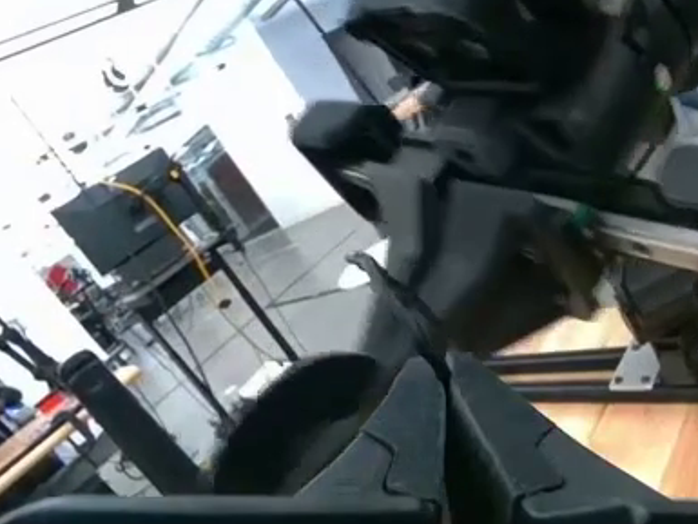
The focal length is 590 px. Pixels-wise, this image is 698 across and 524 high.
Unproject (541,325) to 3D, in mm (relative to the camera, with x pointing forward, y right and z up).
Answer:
(176, 59, -19)

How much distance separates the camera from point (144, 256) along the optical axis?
9.011ft

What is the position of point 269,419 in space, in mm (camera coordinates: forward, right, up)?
(155, -21, -42)

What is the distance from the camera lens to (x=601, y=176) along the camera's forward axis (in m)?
0.153

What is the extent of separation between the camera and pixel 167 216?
108.37 inches

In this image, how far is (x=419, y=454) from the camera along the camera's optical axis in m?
0.065

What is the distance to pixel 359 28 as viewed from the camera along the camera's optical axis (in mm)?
170

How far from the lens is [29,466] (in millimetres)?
2138

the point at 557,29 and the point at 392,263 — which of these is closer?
the point at 557,29

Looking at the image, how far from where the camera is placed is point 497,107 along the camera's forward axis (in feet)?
0.566

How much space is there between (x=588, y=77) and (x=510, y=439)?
0.426 feet

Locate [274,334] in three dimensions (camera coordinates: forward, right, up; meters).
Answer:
(3.250, -0.402, -0.398)

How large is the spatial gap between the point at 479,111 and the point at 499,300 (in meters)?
0.058

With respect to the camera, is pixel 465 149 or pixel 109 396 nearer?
pixel 465 149

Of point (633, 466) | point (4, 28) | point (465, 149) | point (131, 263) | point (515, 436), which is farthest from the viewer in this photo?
point (4, 28)

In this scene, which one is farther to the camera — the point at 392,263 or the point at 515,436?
the point at 392,263

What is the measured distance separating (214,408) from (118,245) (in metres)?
0.977

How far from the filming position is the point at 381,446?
67 millimetres

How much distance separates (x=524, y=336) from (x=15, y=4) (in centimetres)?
416.9

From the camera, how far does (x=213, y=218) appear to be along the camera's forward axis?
287.8 cm

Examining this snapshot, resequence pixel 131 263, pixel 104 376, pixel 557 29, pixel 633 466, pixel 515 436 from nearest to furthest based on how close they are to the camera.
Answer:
1. pixel 515 436
2. pixel 557 29
3. pixel 633 466
4. pixel 104 376
5. pixel 131 263

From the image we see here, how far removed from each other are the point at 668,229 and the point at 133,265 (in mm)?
2793

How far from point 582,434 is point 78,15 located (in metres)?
3.845
